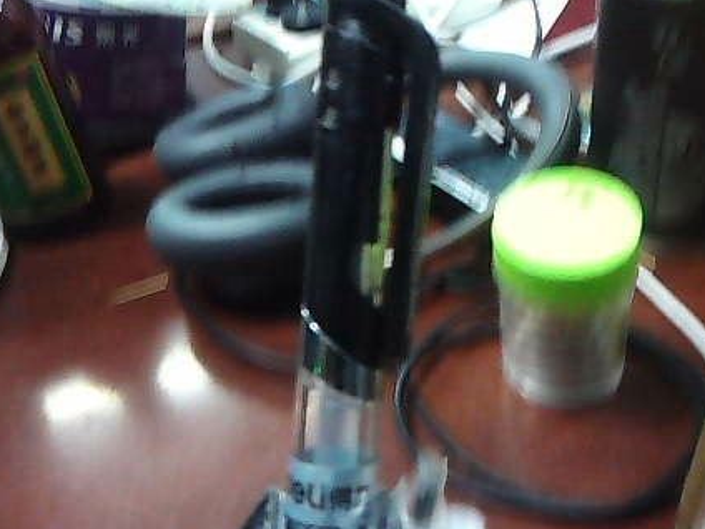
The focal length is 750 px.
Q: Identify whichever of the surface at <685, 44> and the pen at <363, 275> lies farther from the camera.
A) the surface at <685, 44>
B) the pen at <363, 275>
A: A)
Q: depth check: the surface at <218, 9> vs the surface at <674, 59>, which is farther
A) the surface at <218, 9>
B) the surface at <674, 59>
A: A)
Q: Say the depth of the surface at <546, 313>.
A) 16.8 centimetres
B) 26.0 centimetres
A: B)
